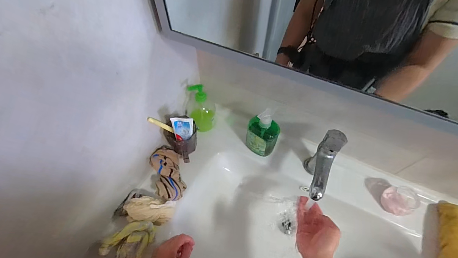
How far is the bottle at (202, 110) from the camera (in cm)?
60.8
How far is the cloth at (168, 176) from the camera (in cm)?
54.6
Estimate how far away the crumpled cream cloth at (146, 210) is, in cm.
50.1
